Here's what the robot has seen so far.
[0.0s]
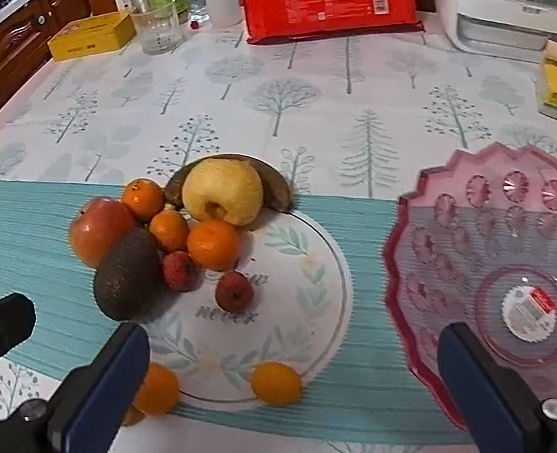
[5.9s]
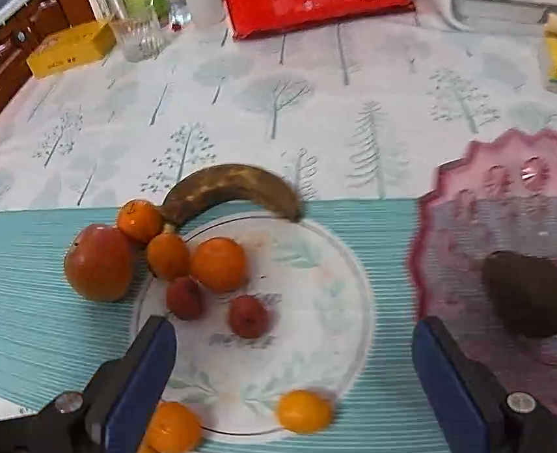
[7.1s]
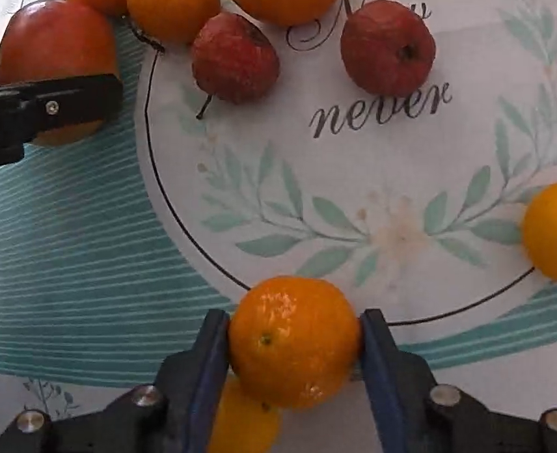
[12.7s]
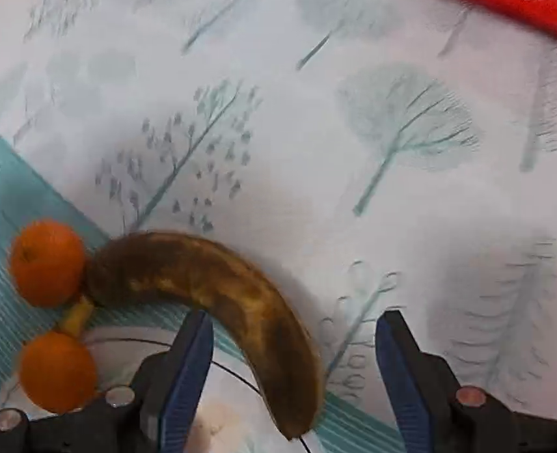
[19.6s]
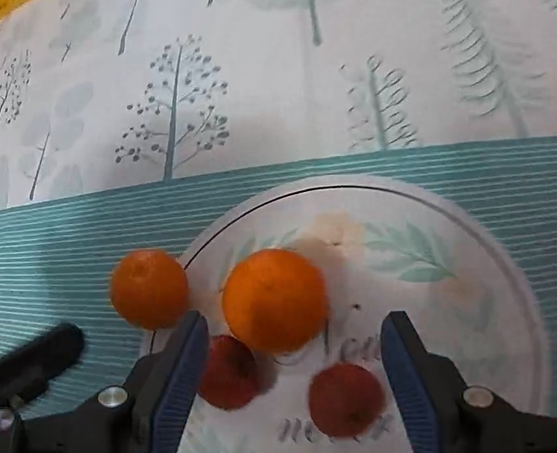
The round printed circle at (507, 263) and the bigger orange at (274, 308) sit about 11.1 centimetres from each other.
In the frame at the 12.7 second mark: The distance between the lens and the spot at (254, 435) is 17.0 centimetres.
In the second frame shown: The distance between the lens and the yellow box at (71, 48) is 61.6 centimetres.
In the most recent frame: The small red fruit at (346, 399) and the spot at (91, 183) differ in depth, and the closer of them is the small red fruit at (346, 399).
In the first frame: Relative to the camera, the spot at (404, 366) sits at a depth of 28.0 centimetres.
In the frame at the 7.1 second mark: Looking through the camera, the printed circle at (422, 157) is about 12.7 centimetres away.
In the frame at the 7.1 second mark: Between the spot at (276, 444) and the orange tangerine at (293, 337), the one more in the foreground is the orange tangerine at (293, 337).
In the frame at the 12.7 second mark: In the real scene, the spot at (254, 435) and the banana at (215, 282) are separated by 7.6 centimetres, point to point.
